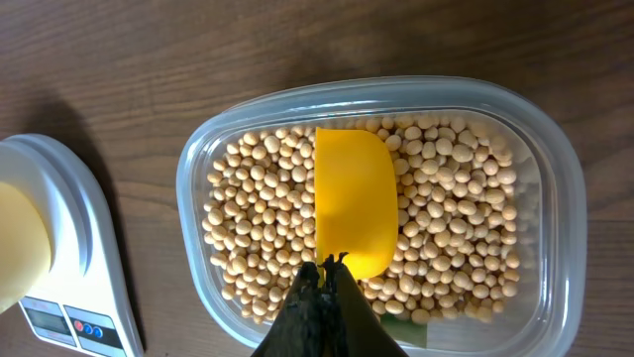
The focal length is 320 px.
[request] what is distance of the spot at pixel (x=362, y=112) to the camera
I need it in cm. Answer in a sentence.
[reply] The range from the camera to the spot at pixel (x=362, y=112) is 12.0 cm.
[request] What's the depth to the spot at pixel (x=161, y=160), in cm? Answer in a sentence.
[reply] The camera sees the spot at pixel (x=161, y=160) at a depth of 25.0 cm.
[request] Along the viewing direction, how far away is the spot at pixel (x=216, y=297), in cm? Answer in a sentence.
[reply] The distance from the camera to the spot at pixel (x=216, y=297) is 16.1 cm.
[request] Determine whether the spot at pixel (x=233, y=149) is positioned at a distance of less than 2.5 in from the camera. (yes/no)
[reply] No
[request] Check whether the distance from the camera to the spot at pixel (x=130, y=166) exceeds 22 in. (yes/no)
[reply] No
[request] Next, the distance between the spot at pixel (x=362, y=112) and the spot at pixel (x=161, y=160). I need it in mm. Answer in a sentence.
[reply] Measured in 3D, the distance from the spot at pixel (x=362, y=112) to the spot at pixel (x=161, y=160) is 189 mm.
